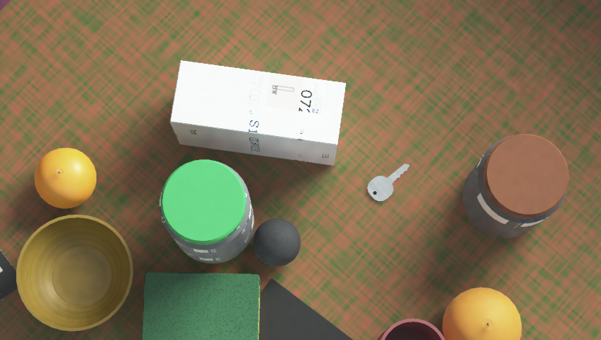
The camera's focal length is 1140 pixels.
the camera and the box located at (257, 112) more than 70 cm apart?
yes
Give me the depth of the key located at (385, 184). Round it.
118 cm or so.
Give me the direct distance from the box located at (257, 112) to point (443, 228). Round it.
Estimated: 23 cm.
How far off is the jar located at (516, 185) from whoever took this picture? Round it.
It's about 105 cm away.
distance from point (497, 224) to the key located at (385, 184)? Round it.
Approximately 13 cm.
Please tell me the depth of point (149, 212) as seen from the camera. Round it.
Close to 117 cm.
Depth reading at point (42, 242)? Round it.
Looks like 114 cm.
